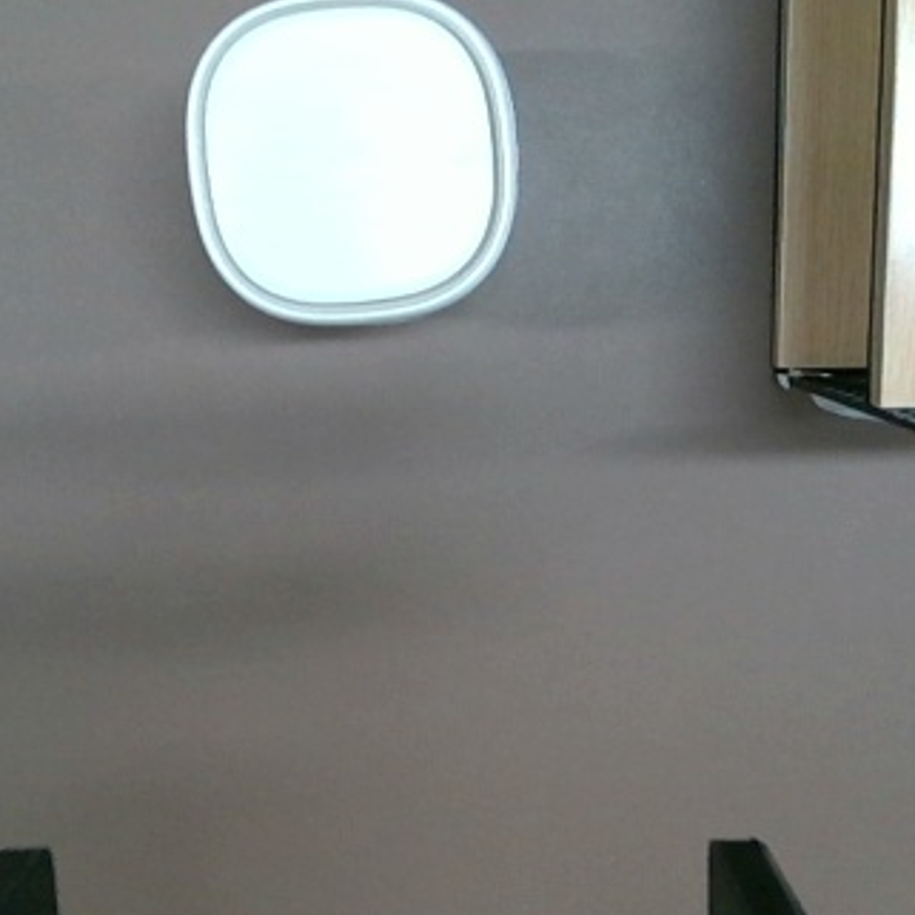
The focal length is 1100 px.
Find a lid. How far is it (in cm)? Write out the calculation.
Location: (352, 112)
Endpoints: (189, 156), (514, 156)
Size in the image = 514 - 189 = 325 px
True size ≈ 13.0 cm
Distance = focal length * true size / size in the image = 1100 * 13.0 / 325 = 44.0 cm
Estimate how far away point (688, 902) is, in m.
0.641
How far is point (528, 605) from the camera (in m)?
0.612
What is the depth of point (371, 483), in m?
0.601
